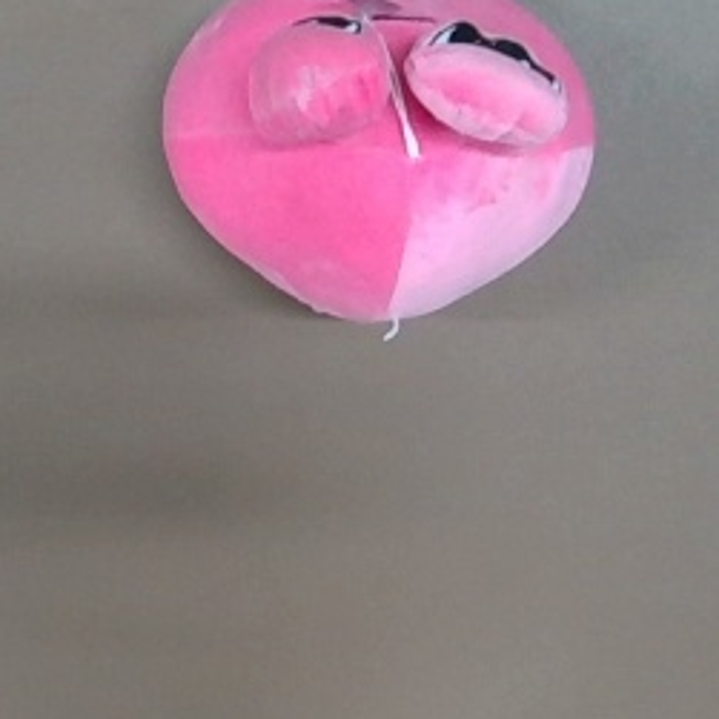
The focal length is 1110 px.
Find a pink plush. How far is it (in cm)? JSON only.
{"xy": [373, 124], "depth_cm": 40.2}
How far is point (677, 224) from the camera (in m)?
0.56
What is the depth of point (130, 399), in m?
0.60
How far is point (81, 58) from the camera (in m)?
0.56
